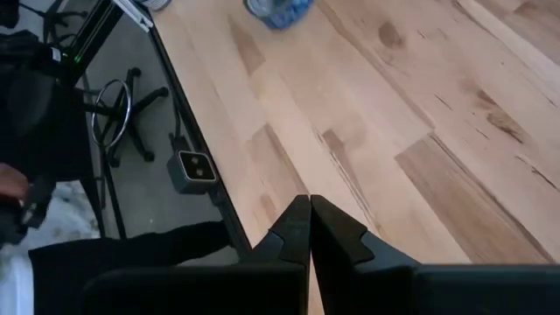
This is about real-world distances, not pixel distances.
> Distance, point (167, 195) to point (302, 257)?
Roughly 1750 mm.
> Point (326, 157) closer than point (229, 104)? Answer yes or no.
Yes.
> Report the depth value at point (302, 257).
Roughly 62 mm.
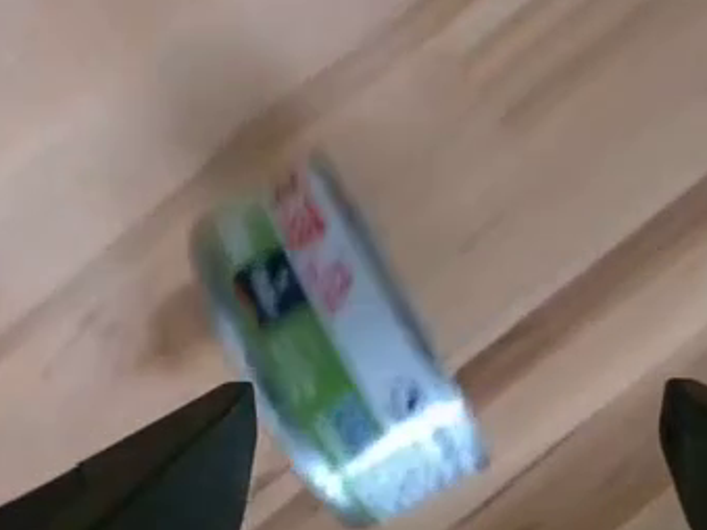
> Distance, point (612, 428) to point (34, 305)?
Roughly 186 mm.
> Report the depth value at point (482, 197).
Roughly 206 mm.
